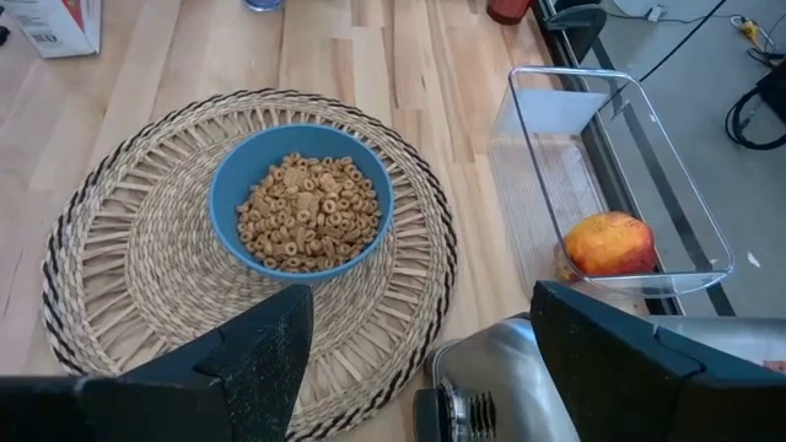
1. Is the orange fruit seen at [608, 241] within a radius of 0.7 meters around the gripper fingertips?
yes
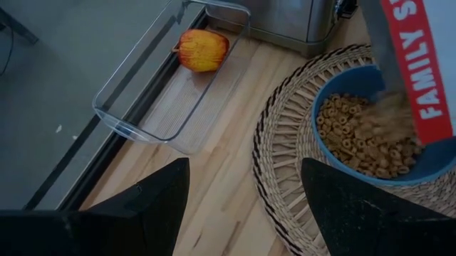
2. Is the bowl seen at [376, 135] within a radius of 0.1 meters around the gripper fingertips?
no
